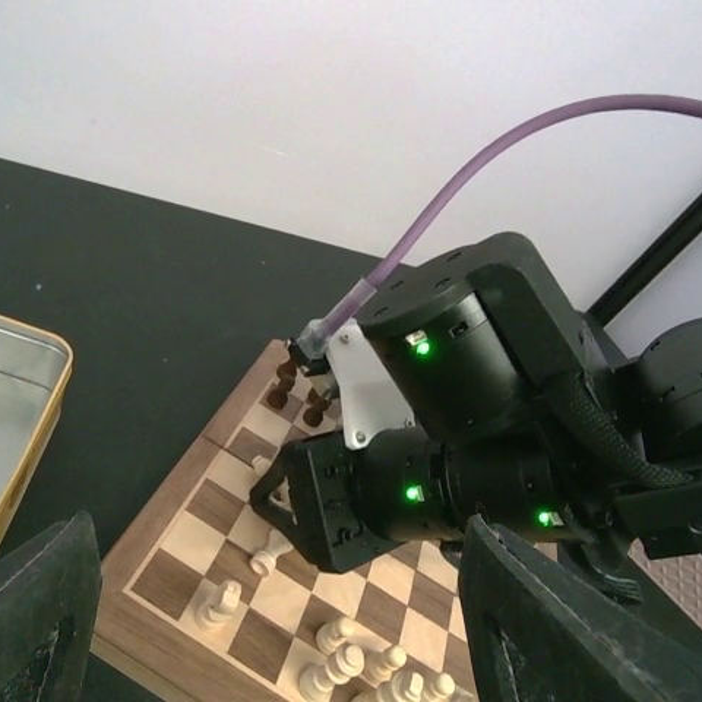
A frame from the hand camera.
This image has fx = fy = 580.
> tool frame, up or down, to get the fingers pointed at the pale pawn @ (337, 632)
Down
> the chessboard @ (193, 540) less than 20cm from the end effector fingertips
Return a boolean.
False
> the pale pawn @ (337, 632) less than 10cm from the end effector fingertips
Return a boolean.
False
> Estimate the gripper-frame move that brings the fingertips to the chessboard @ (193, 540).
Left by 5.4cm, down by 17.4cm and forward by 18.6cm
